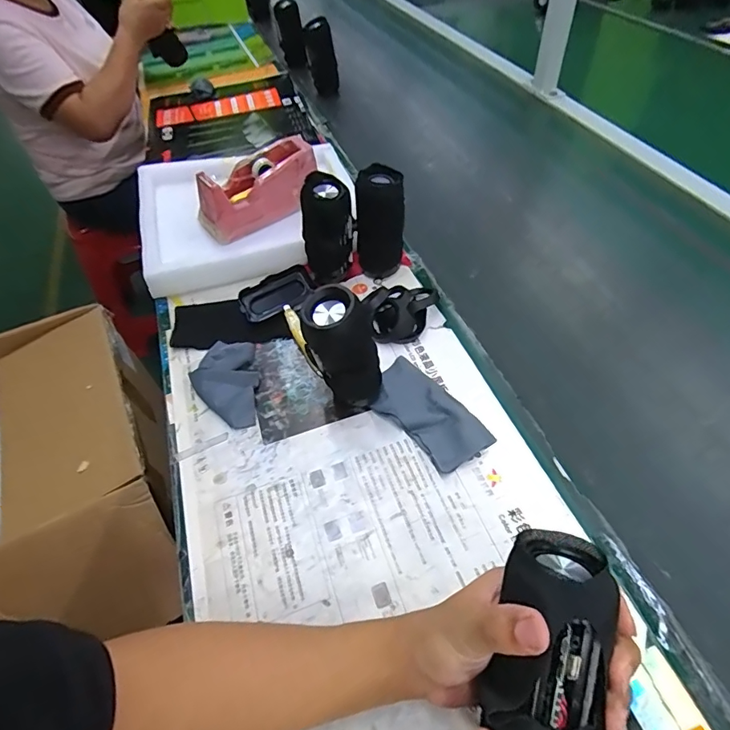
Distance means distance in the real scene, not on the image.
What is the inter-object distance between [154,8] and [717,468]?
1357 mm

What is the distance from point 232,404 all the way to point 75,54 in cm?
114.0

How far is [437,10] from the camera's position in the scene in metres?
2.215

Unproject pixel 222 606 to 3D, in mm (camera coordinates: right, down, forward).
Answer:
(-132, 223, 426)

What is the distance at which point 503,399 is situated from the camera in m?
0.530

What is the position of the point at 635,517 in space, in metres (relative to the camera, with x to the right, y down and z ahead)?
(0.267, 0.151, 0.453)

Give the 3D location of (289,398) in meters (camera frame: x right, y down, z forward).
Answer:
(-0.093, 0.041, 0.569)

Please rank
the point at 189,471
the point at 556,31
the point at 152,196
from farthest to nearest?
the point at 556,31
the point at 152,196
the point at 189,471

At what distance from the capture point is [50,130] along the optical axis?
112.8cm

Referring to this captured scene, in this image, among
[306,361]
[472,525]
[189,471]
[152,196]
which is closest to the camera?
[472,525]

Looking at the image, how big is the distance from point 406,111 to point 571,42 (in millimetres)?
928

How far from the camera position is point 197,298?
0.710 m

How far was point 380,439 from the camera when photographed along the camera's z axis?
521mm

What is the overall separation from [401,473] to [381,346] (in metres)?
0.176

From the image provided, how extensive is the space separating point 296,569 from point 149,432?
1.315 feet

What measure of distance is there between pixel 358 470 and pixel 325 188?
359 millimetres

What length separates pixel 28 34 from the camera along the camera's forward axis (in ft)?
3.148

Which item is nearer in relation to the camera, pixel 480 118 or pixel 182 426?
pixel 182 426

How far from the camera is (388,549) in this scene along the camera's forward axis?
1.459 feet

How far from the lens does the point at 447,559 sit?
0.433 m

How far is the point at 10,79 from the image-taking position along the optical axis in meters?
1.064

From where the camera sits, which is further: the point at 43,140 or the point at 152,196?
the point at 43,140

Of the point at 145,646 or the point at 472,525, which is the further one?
the point at 472,525
